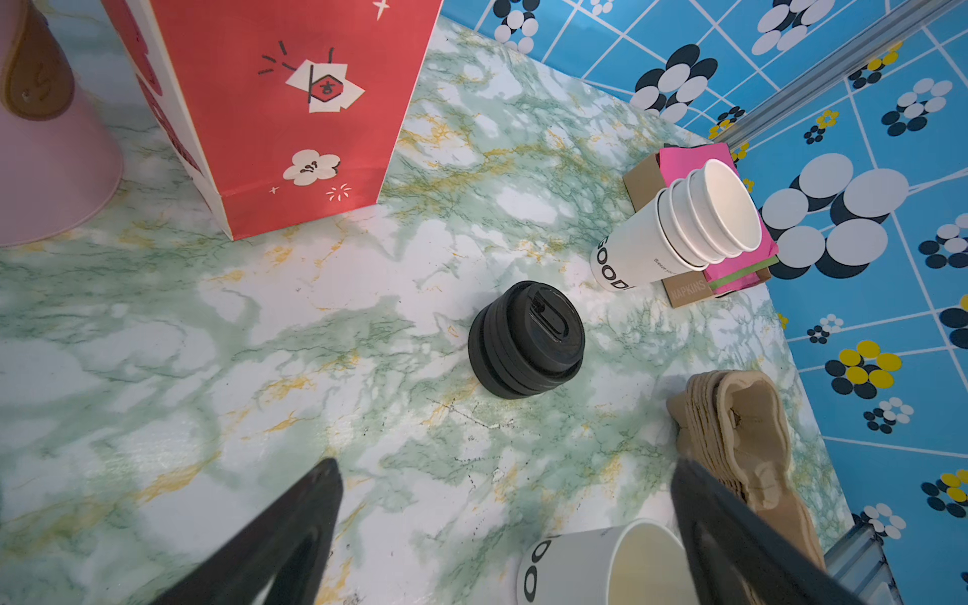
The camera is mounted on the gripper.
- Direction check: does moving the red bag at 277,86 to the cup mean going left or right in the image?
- Right
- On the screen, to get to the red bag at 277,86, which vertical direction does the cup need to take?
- Up
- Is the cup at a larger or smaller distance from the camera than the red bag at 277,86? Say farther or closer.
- Farther
